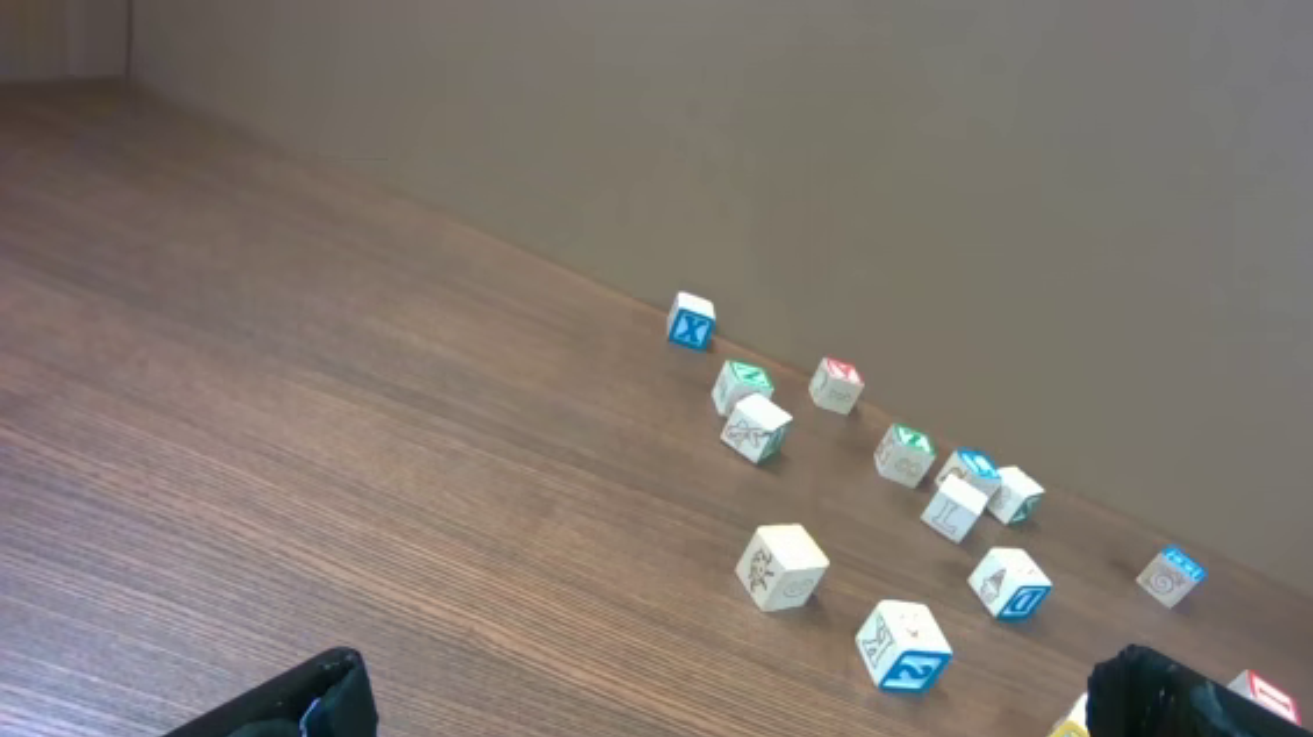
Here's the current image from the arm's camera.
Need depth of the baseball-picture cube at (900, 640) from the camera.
Close to 35.1 centimeters.

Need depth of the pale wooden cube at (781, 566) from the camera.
Close to 36.1 centimeters.

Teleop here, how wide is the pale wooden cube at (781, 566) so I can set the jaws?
Looks like 3.9 centimeters.

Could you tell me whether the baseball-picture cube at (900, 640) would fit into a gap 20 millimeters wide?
no

